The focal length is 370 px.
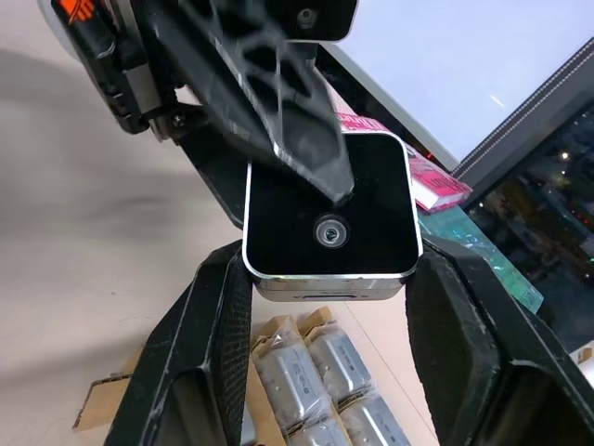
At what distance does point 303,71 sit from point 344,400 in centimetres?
20.7

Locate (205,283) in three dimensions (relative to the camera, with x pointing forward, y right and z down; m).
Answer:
(0.077, -0.018, 0.013)

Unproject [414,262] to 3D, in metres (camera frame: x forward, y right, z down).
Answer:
(0.087, 0.029, 0.010)

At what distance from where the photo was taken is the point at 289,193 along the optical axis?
0.093 m

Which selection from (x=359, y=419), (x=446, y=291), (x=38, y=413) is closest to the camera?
(x=446, y=291)

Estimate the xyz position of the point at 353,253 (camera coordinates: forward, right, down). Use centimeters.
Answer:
(8.9, 1.5, 0.8)

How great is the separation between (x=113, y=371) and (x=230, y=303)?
6.37 inches

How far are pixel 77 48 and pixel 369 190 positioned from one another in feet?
0.298

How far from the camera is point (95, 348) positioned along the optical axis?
7.79 inches

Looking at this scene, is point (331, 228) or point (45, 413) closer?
point (331, 228)

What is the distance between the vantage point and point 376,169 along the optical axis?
0.096 metres

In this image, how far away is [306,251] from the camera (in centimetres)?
8.9

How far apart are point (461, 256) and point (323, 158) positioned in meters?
0.038

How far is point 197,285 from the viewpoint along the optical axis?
0.252ft

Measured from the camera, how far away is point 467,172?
2.579 ft

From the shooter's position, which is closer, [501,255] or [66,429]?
[66,429]

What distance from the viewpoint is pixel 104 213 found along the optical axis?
255 millimetres

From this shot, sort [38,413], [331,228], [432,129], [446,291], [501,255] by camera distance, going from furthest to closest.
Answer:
[432,129]
[501,255]
[38,413]
[331,228]
[446,291]

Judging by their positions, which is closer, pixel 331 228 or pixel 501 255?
pixel 331 228

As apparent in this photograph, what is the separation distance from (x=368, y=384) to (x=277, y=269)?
7.27 inches

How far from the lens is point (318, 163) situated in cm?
8.4

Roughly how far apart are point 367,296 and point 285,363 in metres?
0.134

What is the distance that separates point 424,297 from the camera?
0.081 metres
